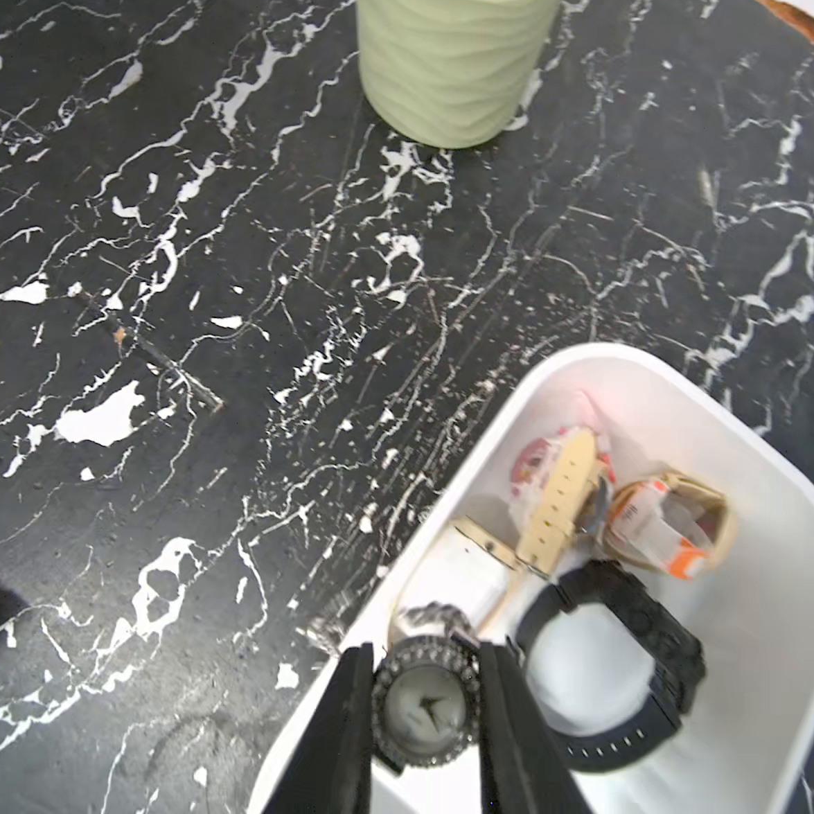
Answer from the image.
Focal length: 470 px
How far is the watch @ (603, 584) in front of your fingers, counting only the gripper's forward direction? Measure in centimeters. 9.6
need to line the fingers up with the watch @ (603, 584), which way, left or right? right
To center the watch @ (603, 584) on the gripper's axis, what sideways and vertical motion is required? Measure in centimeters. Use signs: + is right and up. [7.3, -7.8]
